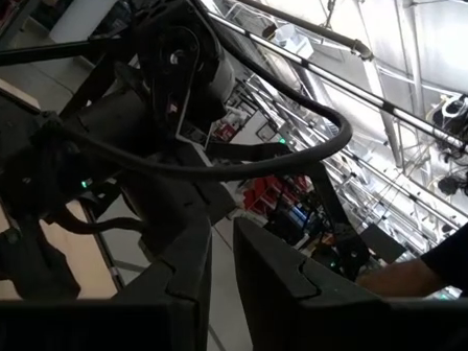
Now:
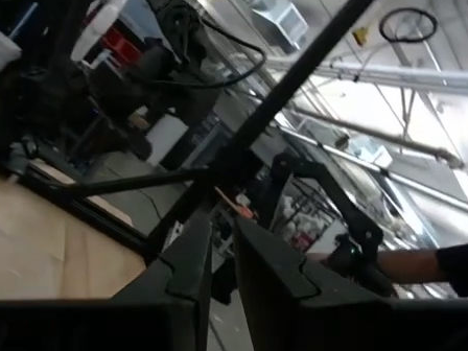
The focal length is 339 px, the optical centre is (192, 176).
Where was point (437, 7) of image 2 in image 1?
out of view
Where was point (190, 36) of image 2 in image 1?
out of view
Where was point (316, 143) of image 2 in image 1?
[243, 32]
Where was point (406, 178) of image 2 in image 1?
[323, 69]
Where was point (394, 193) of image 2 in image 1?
[310, 84]
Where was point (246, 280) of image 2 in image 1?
on the gripper
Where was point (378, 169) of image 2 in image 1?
[300, 60]
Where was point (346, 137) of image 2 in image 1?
[273, 26]
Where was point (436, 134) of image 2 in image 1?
[353, 24]
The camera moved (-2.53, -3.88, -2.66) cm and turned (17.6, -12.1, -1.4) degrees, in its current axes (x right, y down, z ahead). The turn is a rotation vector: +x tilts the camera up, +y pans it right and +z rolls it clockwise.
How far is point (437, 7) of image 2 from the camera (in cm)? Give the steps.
Match in image 1: out of view, so can't triangulate
Depth ≈ 279.5 cm
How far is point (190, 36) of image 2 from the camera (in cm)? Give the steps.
Match in image 1: out of view, so can't triangulate
Depth ≈ 47.9 cm
